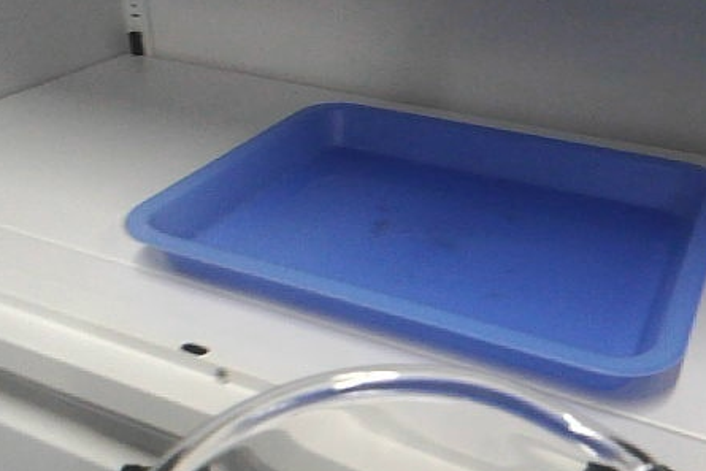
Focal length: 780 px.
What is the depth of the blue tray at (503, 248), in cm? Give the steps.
True size ≈ 32.2 cm
Edges: (172, 186), (701, 286)
Size in the image = √((701 − 172)² + (286 − 186)²) = 538 px
Distance from the camera = focal length × true size / size in the image = 780 × 32.2 / 538 = 46.7 cm
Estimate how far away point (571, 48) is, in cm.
65.0
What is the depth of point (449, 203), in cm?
55.2
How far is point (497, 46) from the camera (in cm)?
67.6
